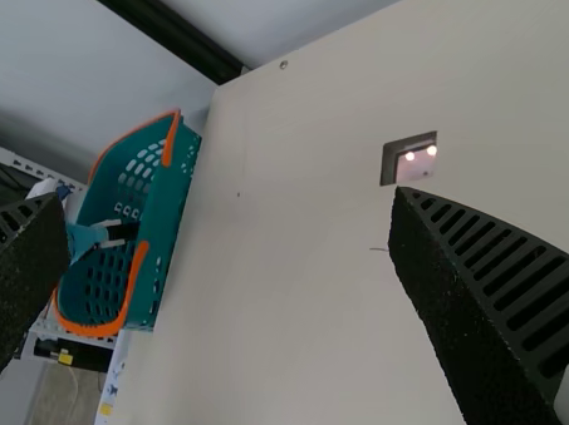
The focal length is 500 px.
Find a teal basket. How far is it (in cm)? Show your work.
Location: (112, 291)
Opposite edges: (98, 336), (152, 122)
Size in pixels = sqrt((152 - 98)**2 + (336 - 122)**2) = 221 px
Actual size ~ 38.2 cm
Depth = focal length * actual size / size in pixels = 500 * 38.2 / 221 = 86.4 cm
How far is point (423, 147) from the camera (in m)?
0.49
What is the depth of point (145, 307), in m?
0.72
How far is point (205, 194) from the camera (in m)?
0.75
